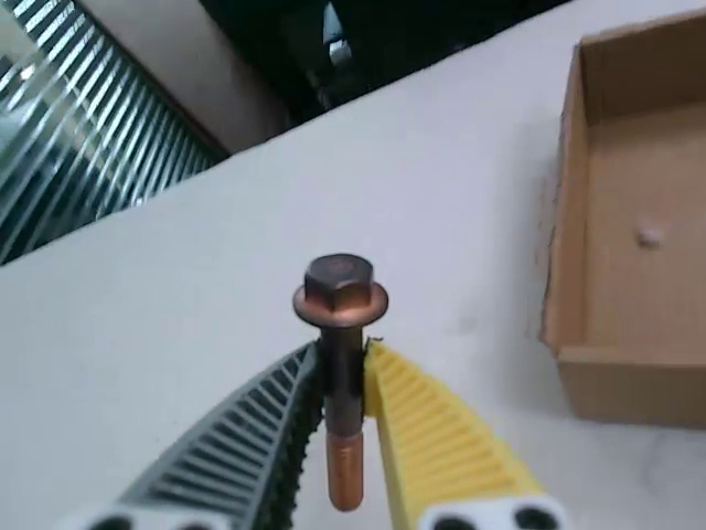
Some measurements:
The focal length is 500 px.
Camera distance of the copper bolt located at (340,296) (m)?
Its depth is about 0.105 metres.
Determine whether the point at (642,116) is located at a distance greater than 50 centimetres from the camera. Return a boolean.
False
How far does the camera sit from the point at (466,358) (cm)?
Around 22.1 centimetres.
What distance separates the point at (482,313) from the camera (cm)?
23.7 centimetres.
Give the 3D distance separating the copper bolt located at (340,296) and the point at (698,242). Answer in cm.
It's about 21.7 centimetres.
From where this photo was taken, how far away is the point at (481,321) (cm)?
The depth is 23.4 centimetres.
